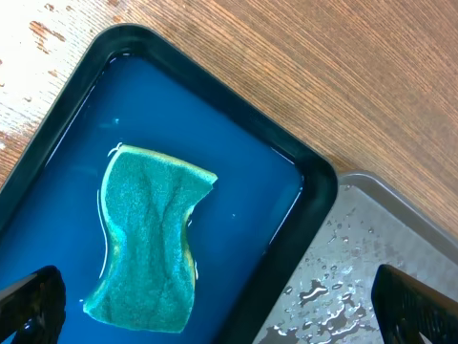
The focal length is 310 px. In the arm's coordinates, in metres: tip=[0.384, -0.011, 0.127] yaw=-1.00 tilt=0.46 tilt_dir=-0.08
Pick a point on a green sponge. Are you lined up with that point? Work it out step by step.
Green sponge: at (154, 189)
Going straight down, the gripper lands at: (168, 210)
Gap right in the image ≈ -0.009 m
Gap up in the image ≈ 0.014 m
Image right, in the arm's axes = (cos(yaw), sin(yaw)) = (cos(-1.00), sin(-1.00)) = (0.540, -0.841)
Image up, in the arm's axes = (-sin(yaw), cos(yaw)) = (0.841, 0.540)
Move = gap right · image right + gap up · image up = -0.009 · (0.540, -0.841) + 0.014 · (0.841, 0.540) = (0.007, 0.015) m
Goal = tip + move = (0.384, -0.011) + (0.007, 0.015) = (0.391, 0.004) m
Length of the move = √(0.007² + 0.015²) = 0.017 m
Lined up (within 0.02 m)? 0.017 < 0.02, so yes
